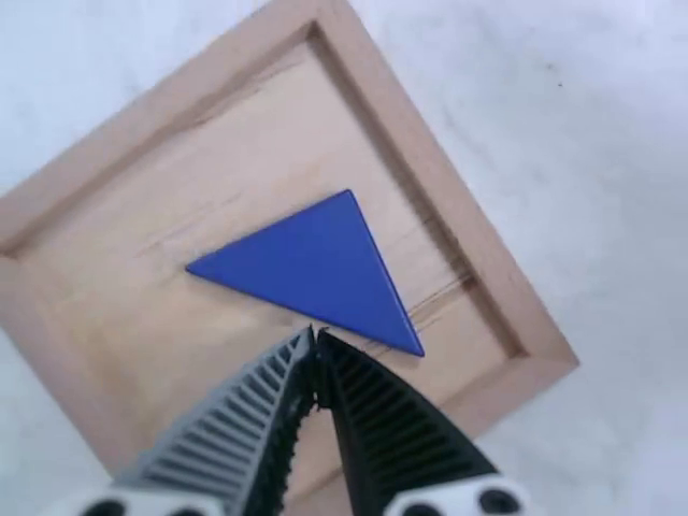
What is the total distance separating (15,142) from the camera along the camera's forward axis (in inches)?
5.18

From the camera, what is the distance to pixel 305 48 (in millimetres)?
129

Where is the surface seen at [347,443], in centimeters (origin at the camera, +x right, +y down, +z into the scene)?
(0.1, 3.6, 9.4)

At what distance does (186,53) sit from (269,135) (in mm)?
31

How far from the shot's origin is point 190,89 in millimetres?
123

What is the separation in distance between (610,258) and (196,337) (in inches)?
4.57

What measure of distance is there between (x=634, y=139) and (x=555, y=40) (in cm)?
3.5

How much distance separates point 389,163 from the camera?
0.131 metres

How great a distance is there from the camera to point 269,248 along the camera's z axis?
0.131 metres

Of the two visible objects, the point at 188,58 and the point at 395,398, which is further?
the point at 188,58

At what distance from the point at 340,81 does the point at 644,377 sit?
0.117 m

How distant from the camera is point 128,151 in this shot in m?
0.126

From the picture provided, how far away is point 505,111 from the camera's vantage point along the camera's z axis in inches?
5.21

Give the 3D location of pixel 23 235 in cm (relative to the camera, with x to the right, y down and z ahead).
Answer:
(-8.5, -0.6, 12.9)

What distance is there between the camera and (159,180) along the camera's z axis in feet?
0.430

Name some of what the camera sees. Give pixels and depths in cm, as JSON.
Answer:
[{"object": "wooden tray", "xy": [432, 177], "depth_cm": 13.0}, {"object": "blue triangle", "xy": [313, 270], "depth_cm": 13.1}]

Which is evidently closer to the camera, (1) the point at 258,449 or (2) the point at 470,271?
(1) the point at 258,449
